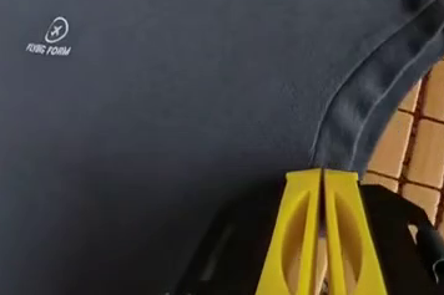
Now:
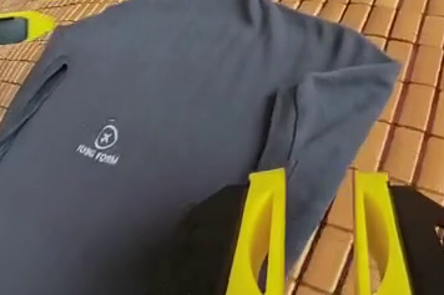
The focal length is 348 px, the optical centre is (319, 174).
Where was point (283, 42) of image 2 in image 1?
out of view
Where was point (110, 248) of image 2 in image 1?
[69, 141]
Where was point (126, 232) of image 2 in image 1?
[85, 120]
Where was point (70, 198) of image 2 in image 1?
[23, 99]
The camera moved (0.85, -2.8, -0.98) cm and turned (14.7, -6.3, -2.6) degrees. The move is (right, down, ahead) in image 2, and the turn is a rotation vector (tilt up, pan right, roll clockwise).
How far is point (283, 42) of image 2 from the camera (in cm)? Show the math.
In image 1: out of view, so can't triangulate
Depth ≈ 25.9 cm
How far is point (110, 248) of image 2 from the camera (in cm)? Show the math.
In image 1: (69, 141)
Lens distortion: too large to triangulate
Depth ≈ 21.0 cm
